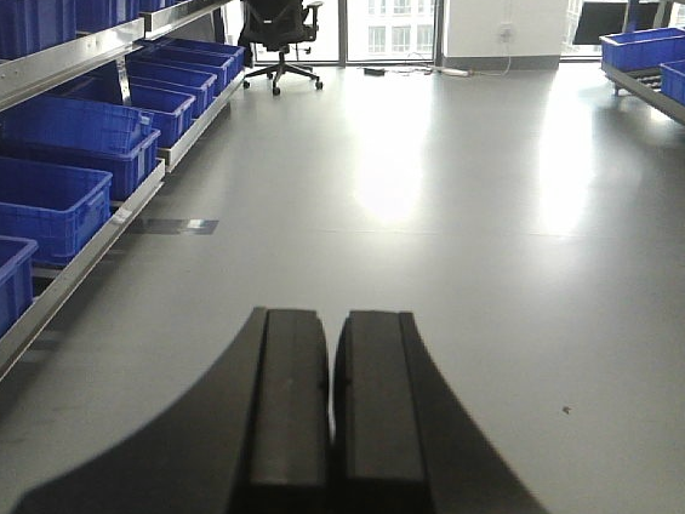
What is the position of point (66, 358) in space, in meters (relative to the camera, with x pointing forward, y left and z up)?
(1.593, 0.741, -0.271)

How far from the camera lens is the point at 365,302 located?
1.851 meters

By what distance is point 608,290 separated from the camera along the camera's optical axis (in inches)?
75.06

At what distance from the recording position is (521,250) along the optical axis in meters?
2.133

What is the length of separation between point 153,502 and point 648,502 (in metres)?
1.396

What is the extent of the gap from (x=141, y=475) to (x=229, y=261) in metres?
2.018

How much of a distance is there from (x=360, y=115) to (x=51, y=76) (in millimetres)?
2435

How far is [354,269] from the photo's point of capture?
2.006 metres

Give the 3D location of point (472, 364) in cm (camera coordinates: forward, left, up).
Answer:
(159.9, -33.6, -27.8)

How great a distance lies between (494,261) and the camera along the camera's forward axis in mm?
2065

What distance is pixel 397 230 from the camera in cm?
225.8

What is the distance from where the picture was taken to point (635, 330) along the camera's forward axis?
172.8cm

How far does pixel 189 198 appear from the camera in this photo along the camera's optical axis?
2.553 meters

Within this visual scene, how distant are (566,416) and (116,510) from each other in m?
1.513

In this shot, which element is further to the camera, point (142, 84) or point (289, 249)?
point (142, 84)

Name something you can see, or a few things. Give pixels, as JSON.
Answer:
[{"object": "office chair", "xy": [277, 10]}]

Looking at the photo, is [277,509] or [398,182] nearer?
[277,509]

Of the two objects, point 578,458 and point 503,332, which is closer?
point 578,458
